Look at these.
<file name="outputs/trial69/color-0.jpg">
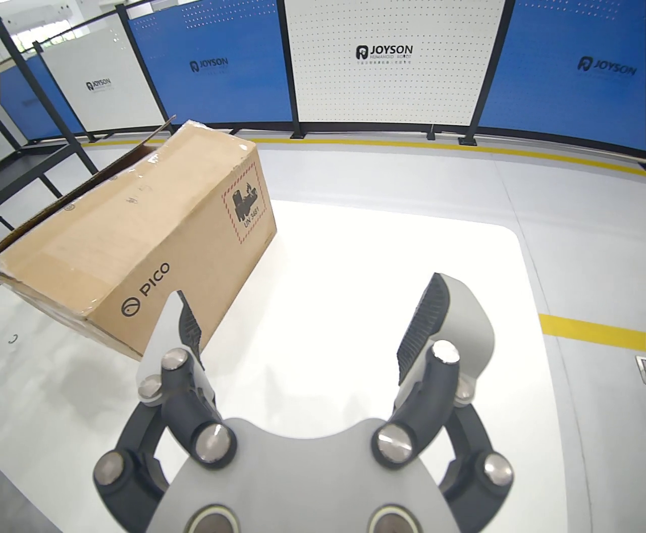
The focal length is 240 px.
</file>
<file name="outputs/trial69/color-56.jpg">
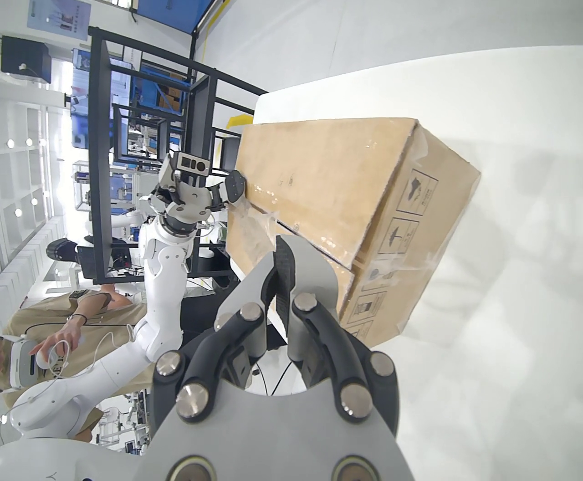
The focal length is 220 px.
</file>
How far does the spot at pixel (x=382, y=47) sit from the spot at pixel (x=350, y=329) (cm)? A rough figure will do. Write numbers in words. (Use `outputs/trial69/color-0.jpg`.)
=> Two hundred twenty-six centimetres.
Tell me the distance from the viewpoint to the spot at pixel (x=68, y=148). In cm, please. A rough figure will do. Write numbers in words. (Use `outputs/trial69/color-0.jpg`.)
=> Sixty-seven centimetres.
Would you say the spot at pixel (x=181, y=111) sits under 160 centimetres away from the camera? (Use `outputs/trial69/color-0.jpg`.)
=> No.
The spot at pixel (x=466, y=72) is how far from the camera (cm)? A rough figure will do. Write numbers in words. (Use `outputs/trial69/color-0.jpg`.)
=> One hundred sixty-seven centimetres.
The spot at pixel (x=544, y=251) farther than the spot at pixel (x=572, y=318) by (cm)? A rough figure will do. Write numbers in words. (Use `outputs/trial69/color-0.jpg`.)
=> Twenty-one centimetres.
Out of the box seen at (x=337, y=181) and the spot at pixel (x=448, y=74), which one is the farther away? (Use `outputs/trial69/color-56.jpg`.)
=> The spot at pixel (x=448, y=74).
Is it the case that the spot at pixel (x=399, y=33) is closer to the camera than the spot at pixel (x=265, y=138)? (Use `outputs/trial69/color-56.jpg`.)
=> No.
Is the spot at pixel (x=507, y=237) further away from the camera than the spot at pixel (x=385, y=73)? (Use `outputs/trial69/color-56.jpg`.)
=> No.
